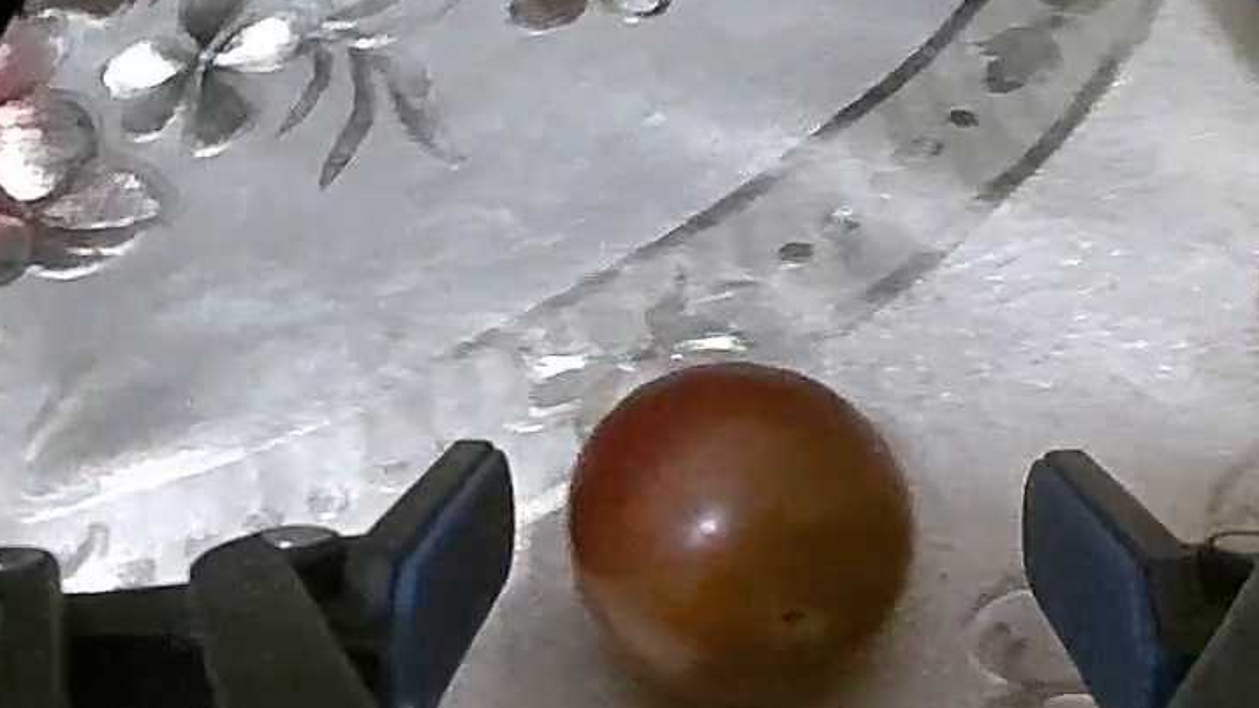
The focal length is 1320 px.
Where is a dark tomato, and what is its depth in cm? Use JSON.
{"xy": [738, 539], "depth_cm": 14.0}
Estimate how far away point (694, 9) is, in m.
0.25
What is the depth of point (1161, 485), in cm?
18.1
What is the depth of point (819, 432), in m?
0.15
